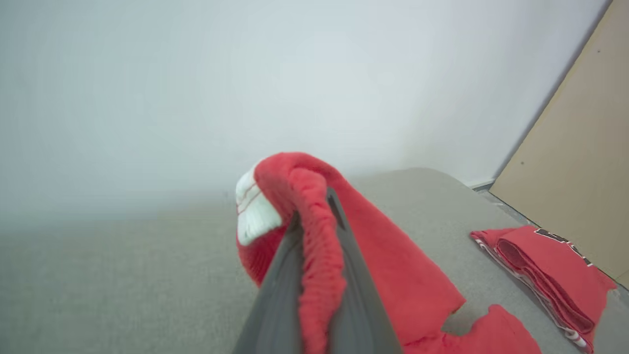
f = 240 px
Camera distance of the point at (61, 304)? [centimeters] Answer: 19.9 cm
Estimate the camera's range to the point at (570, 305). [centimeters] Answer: 26.8 cm
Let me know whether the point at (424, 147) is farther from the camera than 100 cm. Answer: no
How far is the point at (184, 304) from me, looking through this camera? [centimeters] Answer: 22.0 cm
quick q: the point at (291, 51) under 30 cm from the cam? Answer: no
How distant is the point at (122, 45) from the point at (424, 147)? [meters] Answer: 0.756 m
